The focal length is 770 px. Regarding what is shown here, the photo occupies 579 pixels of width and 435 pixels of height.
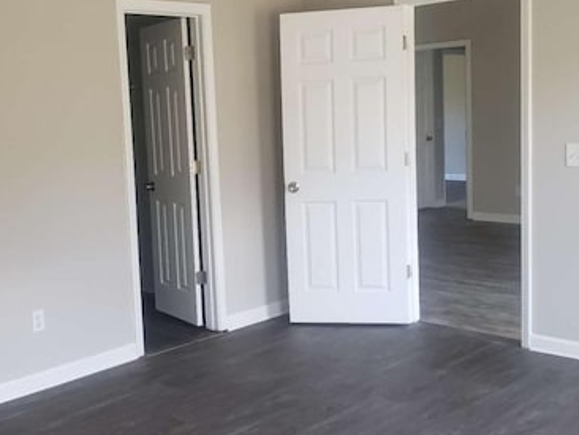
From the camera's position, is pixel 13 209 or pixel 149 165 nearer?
pixel 13 209

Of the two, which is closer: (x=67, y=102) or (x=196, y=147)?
(x=67, y=102)

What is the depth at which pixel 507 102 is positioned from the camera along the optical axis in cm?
882

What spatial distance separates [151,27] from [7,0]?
141 cm

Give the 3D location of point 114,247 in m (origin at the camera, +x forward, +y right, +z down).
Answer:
(4.35, -1.00, 0.17)

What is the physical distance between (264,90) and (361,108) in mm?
710

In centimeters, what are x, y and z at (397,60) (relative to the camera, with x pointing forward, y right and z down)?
(476, 65, -95)

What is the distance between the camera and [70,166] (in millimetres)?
4061

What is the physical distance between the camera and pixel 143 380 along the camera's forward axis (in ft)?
13.6

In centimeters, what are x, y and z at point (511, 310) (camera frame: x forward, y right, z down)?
(537, 147, 62)

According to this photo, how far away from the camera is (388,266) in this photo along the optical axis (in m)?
4.99

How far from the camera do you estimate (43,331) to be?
159 inches

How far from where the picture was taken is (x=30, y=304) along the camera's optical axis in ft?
13.0

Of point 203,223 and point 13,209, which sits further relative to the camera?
point 203,223

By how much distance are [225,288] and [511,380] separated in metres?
1.84

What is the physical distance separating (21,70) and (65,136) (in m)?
0.42

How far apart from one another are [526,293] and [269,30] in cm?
230

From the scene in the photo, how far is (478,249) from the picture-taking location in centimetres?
750

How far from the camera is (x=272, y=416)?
365cm

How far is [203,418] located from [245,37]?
251 cm

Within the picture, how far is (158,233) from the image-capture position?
535 cm
